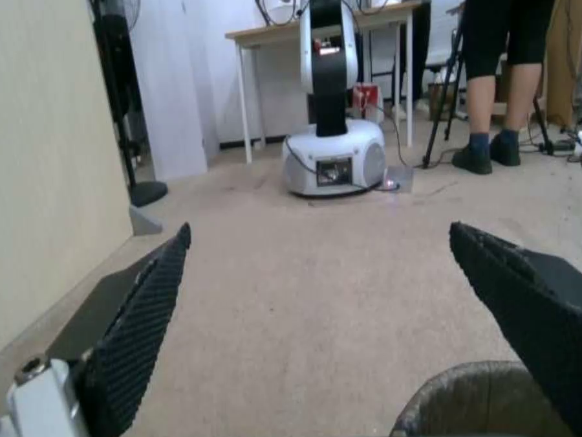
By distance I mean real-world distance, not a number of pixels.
What distance separates the point at (183, 405) from the point at (222, 104)? Roughly is fine.
Answer:
roughly 2.1m
which one is more distant the point at (546, 144) or the point at (183, 405)
Answer:
the point at (546, 144)
Can you estimate how far the point at (251, 286) is from the point at (509, 206)? Roughly is fine.
Answer:
roughly 1.0m
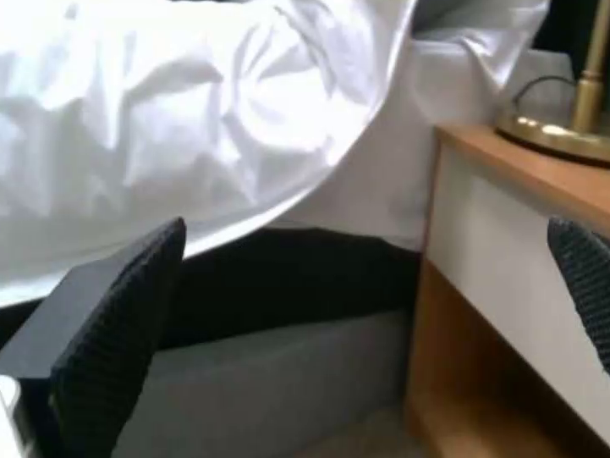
What distance separates the point at (458, 407) from the point at (8, 16)? Roughly is fine.
Answer:
roughly 0.8m
which one is more distant the point at (8, 16) or the point at (458, 407)
Answer:
the point at (458, 407)
Can you estimate how far the point at (527, 337) is from the point at (43, 239)? Roughly is fine.
Answer:
roughly 0.6m
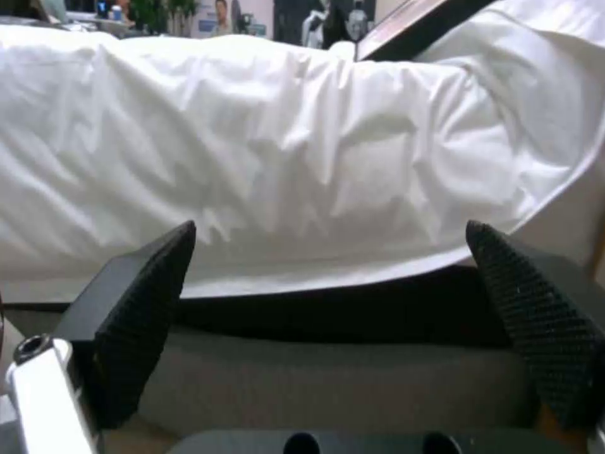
What distance separates the point at (229, 236) from the point at (14, 261)? Roughly is fine.
Answer:
roughly 0.3m
Can you estimate how far the point at (490, 93) is from the point at (329, 102)? Roughly is fine.
Answer:
roughly 0.2m
